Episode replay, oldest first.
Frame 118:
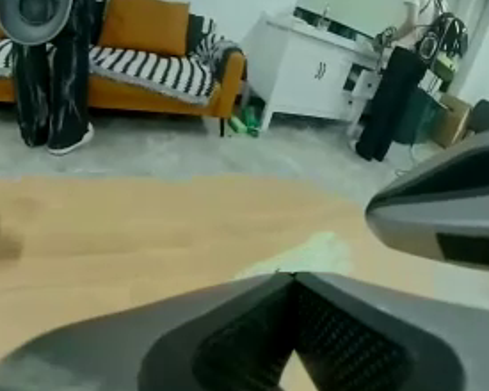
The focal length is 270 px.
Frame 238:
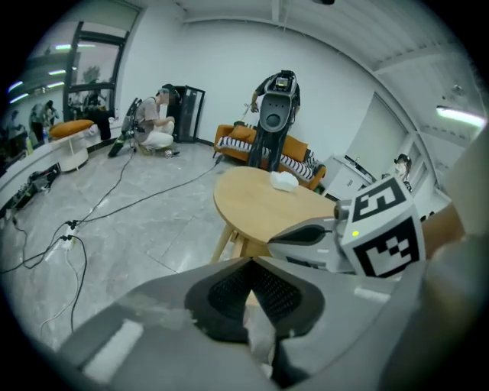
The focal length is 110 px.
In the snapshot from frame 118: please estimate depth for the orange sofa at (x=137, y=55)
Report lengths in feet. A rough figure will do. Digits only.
4
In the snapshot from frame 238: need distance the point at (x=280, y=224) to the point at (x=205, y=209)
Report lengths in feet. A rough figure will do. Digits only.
2
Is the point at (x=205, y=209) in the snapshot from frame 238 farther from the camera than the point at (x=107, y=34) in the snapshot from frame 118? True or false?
False.
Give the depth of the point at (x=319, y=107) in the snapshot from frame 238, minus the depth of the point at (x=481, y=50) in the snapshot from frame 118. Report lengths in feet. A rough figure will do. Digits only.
-4
